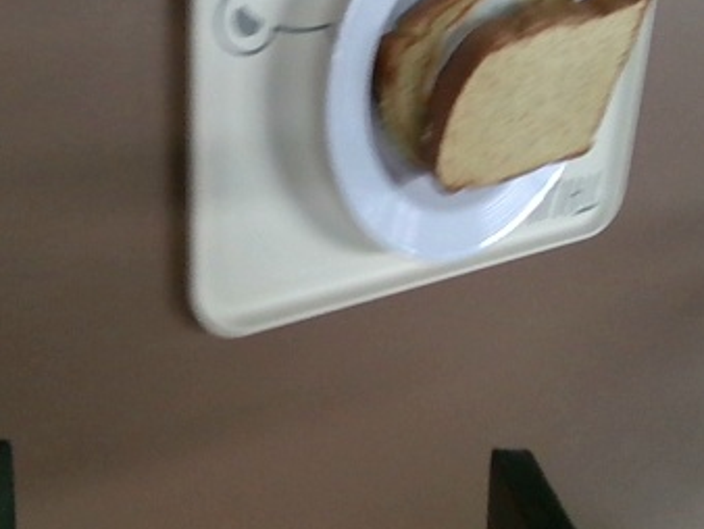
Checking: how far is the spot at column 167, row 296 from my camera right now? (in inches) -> About 17.1 in.
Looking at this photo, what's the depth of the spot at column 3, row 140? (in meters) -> About 0.351 m.
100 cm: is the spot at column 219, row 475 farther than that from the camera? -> No.
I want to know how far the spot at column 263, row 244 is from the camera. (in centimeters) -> About 45.9 cm.
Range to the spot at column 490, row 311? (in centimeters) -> About 61.0 cm.
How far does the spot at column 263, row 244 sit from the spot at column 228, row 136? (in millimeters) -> About 70 mm.
